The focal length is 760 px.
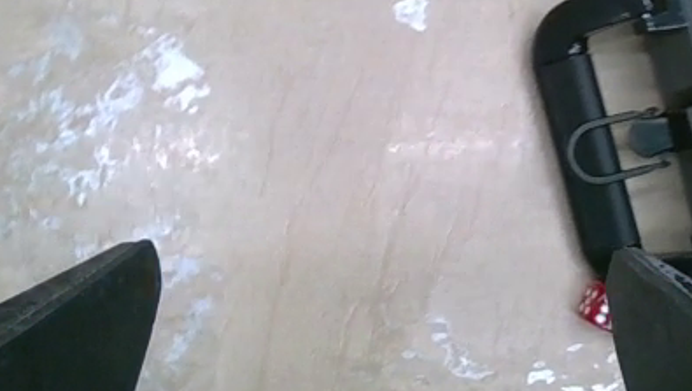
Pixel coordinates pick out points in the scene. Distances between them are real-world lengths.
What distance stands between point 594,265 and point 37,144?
0.831ft

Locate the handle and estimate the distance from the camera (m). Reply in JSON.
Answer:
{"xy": [584, 132], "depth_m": 0.326}

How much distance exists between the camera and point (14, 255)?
13.50 inches

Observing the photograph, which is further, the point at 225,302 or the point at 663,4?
the point at 225,302

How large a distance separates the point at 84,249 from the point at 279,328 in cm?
9.1

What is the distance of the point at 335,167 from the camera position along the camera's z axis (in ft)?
1.136

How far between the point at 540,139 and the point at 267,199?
0.424 ft

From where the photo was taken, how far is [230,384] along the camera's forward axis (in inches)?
13.67

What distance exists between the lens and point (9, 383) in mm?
100

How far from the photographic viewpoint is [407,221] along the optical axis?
0.348 meters

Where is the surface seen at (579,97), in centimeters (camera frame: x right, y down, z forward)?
(10.4, -4.4, 32.7)

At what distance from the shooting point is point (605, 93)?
0.347m

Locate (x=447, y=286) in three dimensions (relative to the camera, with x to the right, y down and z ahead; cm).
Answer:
(4.8, 4.1, 34.9)

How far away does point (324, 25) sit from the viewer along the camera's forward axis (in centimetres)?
34.5

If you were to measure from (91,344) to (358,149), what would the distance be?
232 millimetres

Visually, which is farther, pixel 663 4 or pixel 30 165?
pixel 30 165

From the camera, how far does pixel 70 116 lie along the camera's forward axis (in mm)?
342
